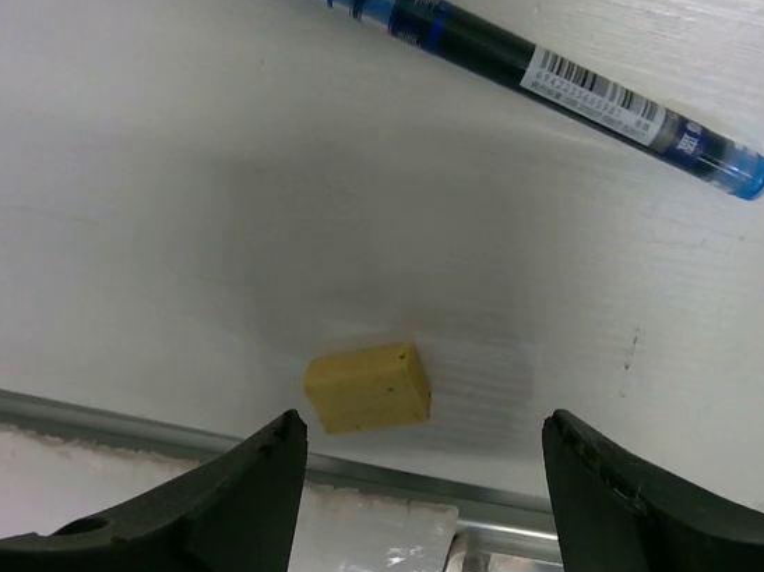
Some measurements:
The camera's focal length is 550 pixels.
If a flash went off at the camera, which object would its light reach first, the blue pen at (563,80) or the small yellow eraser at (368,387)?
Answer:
the blue pen
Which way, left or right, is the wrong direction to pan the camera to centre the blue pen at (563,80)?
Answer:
left
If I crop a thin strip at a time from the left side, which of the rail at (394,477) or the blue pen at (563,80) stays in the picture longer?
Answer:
the blue pen
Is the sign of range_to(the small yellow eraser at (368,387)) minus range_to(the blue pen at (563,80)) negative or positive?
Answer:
positive
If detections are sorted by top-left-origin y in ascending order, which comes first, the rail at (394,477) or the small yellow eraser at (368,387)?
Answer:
the small yellow eraser
